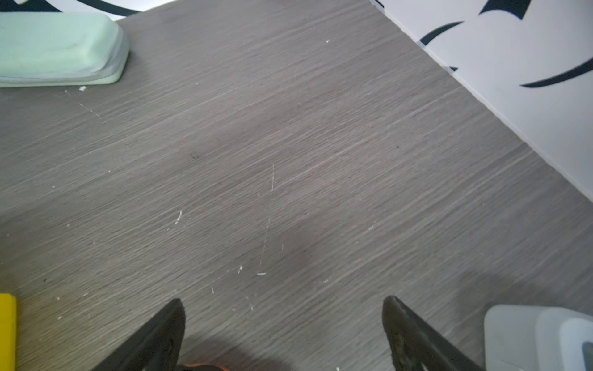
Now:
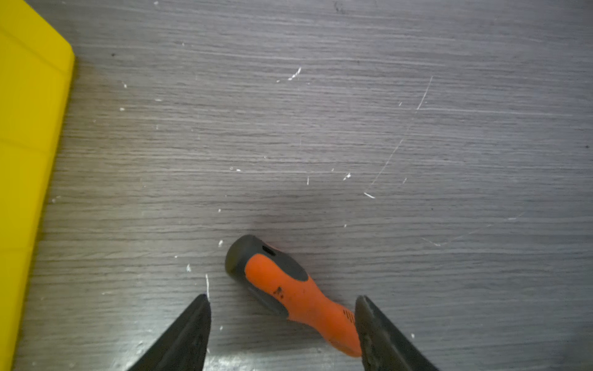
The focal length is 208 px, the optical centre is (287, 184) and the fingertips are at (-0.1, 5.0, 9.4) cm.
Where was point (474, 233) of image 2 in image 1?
[349, 255]
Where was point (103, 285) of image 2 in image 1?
out of view
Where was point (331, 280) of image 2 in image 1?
[257, 360]
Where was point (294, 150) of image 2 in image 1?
[195, 272]
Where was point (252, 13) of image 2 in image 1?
[137, 193]
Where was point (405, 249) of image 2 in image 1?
[303, 299]
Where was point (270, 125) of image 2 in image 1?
[172, 264]
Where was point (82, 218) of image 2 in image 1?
out of view
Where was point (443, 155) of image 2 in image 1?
[303, 211]
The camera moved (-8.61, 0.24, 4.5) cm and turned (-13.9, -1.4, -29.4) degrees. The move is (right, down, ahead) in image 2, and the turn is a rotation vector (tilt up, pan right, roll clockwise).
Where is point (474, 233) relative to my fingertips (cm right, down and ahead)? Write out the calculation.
Same point in image 1: (349, 255)
Lens distortion: small
With the camera's turn undone = (349, 255) rotated by (13.9, 1.4, 29.4) degrees = (322, 225)
Disparity in x = 322 - 474 = -152 px
Pixels from centre = 322 - 287 = 35 px
Depth = (focal length × move right - pixels from centre × move ahead) / disparity = (208 × (-8.61) - 35 × 4.5) / (-152) = (-1790.88 - 157.5) / (-152) = -1948.38 / (-152) = 12.8 cm
Right of the camera ≈ 11.6 cm
Down from the camera ≈ 2.8 cm
Offset = (right, down, depth) - fingertips = (11.6, 2.8, 12.8) - (-0.1, 5.0, 9.4) = (11.7, -2.2, 3.4) cm
Would closing now pinch that exact spot? no
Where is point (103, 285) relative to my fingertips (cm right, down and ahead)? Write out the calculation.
Same point in image 1: out of view, so can't triangulate
Estimated depth ≈ 10.9 cm
Right of the camera ≈ -9.6 cm
Down from the camera ≈ 4.9 cm
Offset = (right, down, depth) - fingertips = (-9.6, 4.9, 10.9) - (-0.1, 5.0, 9.4) = (-9.5, -0.1, 1.5) cm
Would closing now pinch that exact spot? no
